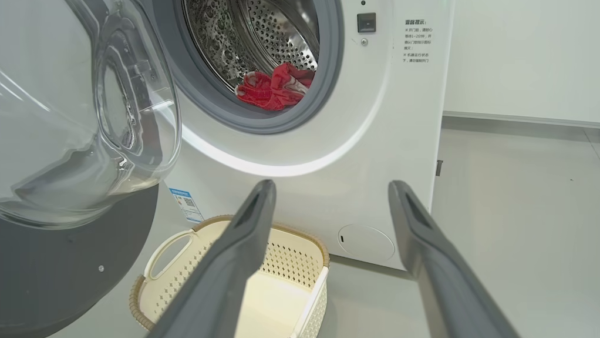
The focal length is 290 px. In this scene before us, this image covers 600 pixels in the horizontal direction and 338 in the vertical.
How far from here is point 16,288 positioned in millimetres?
216

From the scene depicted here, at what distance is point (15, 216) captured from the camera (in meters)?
0.23

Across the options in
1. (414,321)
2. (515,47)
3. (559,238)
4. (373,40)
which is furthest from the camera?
(515,47)

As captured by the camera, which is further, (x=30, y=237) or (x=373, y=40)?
(x=373, y=40)

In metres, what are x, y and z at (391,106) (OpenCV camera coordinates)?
(0.110, -0.076, 0.344)

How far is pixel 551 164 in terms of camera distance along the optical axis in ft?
2.39

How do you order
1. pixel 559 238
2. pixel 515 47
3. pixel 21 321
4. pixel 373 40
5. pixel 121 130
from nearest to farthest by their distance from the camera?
pixel 21 321 → pixel 121 130 → pixel 373 40 → pixel 559 238 → pixel 515 47

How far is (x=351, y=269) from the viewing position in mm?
574

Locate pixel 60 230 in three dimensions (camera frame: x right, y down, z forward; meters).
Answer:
(-0.214, 0.055, 0.267)

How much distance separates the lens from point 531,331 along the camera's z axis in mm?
432

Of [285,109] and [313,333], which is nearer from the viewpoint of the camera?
[313,333]

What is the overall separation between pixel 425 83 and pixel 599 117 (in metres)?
0.80

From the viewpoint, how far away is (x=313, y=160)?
46.6 cm

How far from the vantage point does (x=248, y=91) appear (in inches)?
20.98

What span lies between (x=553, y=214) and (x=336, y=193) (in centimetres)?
52.8

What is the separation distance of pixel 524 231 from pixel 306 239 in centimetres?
47.6

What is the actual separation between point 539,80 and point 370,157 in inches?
26.81

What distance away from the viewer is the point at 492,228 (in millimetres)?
600

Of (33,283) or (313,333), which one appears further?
(313,333)

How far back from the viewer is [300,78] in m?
0.50

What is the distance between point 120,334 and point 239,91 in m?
0.49

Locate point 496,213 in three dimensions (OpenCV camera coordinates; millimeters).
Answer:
(449, 101, 632)

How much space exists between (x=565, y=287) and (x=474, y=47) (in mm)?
604
